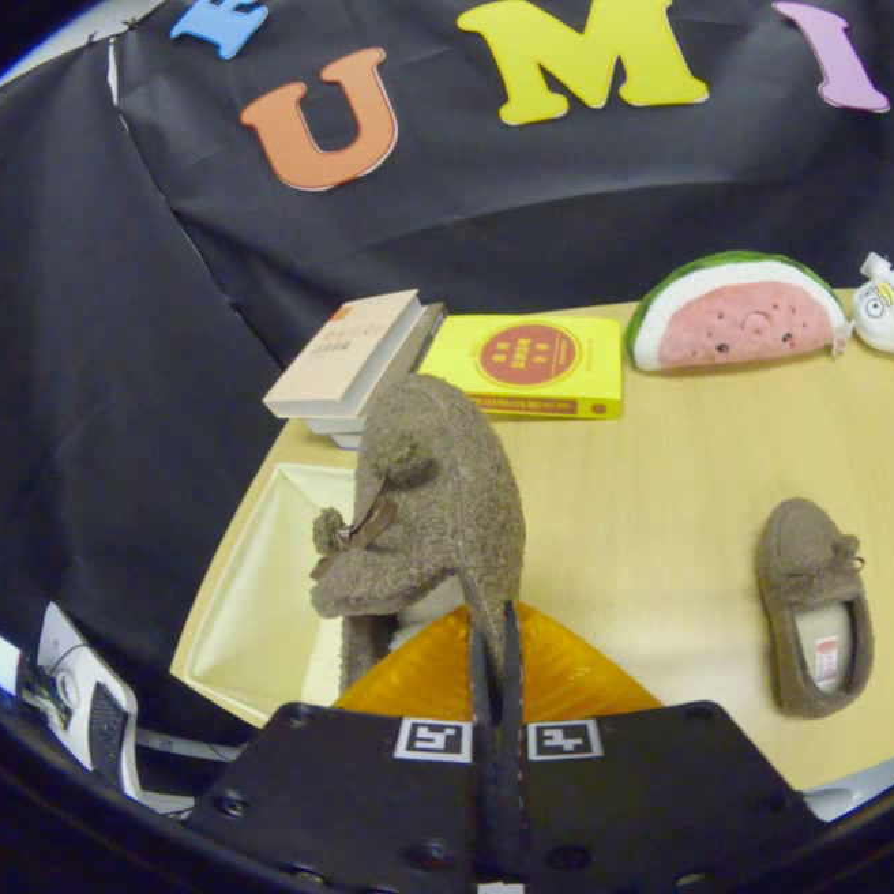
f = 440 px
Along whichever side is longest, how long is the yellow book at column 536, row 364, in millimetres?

267 mm.

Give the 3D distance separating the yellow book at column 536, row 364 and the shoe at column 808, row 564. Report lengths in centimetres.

41.9 cm.

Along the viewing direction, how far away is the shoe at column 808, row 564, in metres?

0.252 m.

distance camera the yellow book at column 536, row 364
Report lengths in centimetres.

56.6 cm.

